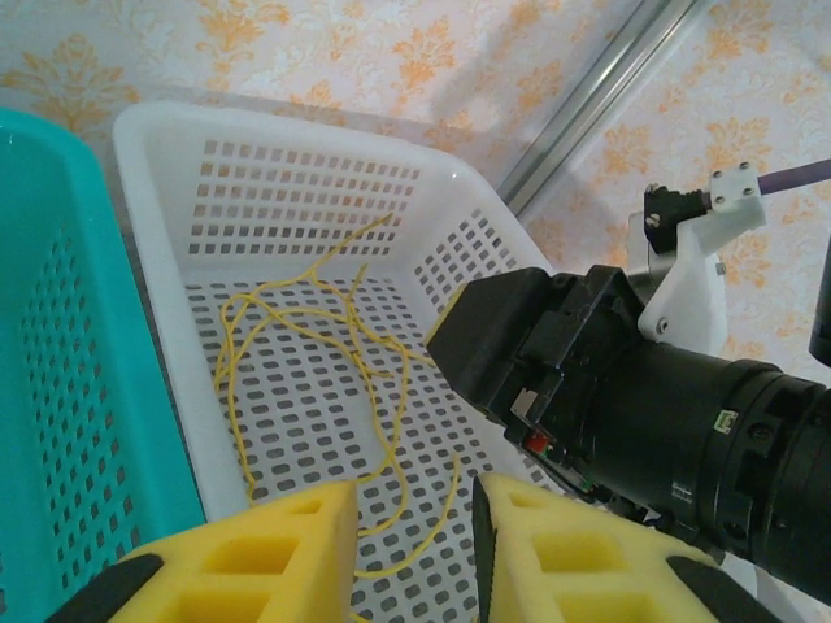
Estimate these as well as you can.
Starting at the middle of the photo, does the path to the teal basket at (96, 479) head towards or away from the left border?
=> towards
A hand reaching in from which edge of the photo is more likely to knock the teal basket at (96, 479), left or right?
=> left
